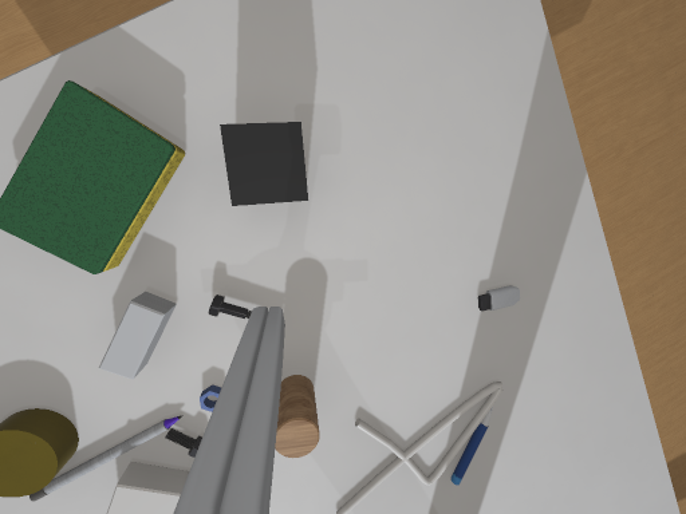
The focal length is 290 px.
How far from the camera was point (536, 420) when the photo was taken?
29.5 cm

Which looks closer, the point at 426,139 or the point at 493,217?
the point at 426,139

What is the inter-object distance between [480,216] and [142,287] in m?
0.27

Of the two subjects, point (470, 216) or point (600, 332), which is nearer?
point (470, 216)

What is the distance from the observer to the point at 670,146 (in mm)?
1061

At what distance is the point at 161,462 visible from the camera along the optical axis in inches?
9.22

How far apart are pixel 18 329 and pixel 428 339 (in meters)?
0.30

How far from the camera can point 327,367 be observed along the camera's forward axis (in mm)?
244

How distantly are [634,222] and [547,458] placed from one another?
123.0 centimetres

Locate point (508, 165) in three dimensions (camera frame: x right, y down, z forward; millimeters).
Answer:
(136, -75, 239)

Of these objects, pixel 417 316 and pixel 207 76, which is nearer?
pixel 207 76

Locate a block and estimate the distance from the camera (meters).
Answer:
(264, 162), 0.166 meters

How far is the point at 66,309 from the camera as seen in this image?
20.2cm

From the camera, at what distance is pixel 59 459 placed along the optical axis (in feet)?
0.66

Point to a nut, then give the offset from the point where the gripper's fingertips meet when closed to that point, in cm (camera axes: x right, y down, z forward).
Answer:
[205,400], offset (-8.1, 9.1, 12.2)

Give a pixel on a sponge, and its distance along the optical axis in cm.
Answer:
(87, 181), 16.9 cm

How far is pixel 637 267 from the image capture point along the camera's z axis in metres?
1.14

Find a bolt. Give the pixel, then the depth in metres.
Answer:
[227, 308], 0.210 metres

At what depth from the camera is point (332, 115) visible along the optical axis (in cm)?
20.9

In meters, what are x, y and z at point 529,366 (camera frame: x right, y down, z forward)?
(0.180, 0.105, 0.281)

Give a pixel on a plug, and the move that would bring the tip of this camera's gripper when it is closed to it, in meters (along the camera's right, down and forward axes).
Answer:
[499,299], offset (0.161, 0.016, 0.147)

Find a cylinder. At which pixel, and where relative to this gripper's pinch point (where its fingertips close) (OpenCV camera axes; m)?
[296,418], offset (-0.004, 0.085, 0.087)

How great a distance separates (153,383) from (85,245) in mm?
114
